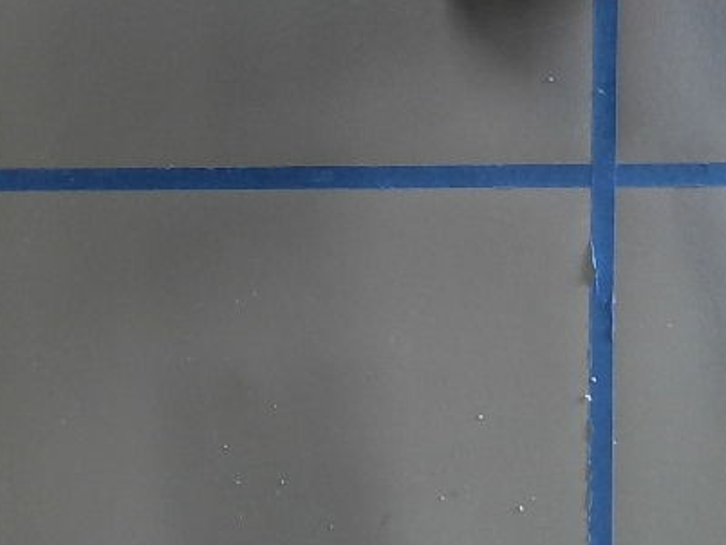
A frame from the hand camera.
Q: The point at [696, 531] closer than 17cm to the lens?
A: No.
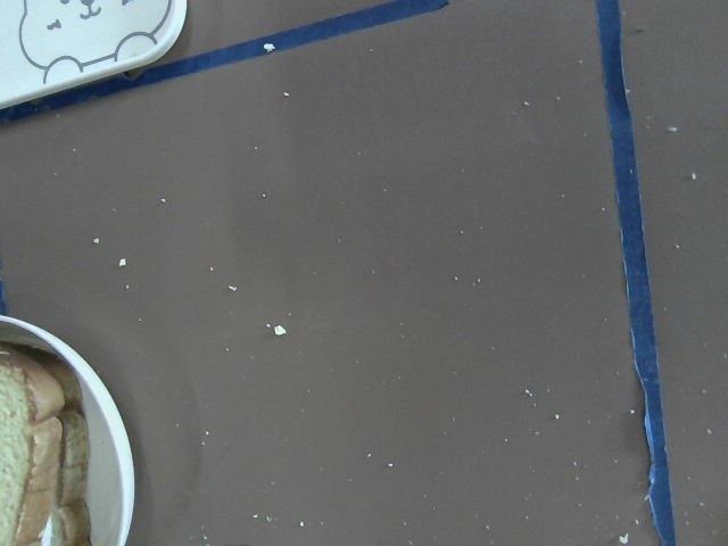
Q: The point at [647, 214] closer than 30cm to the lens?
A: Yes.
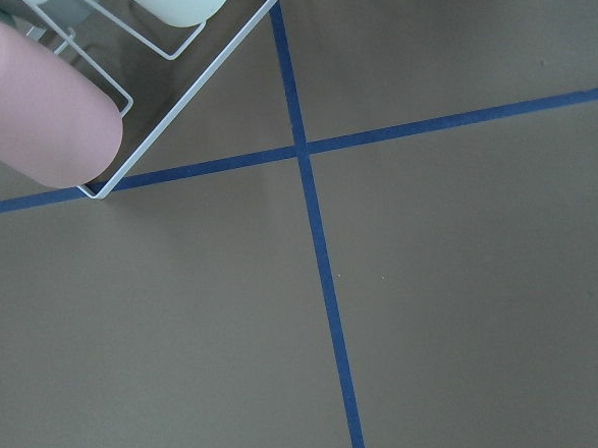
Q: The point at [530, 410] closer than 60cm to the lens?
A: Yes.
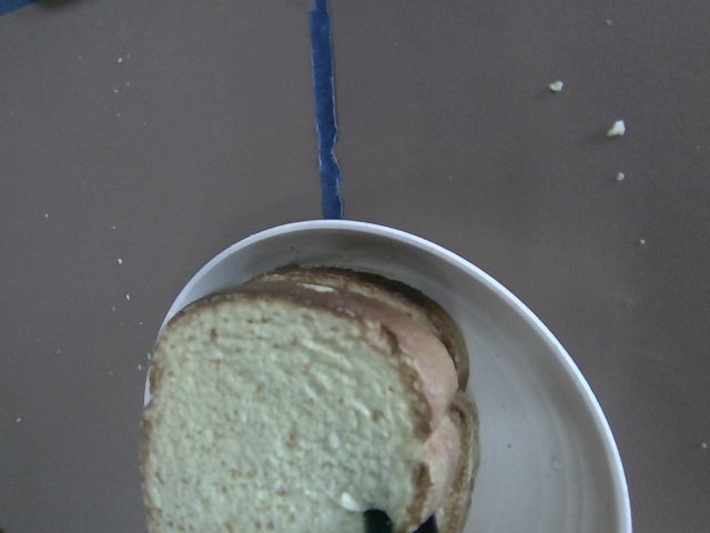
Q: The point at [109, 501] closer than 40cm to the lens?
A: Yes.
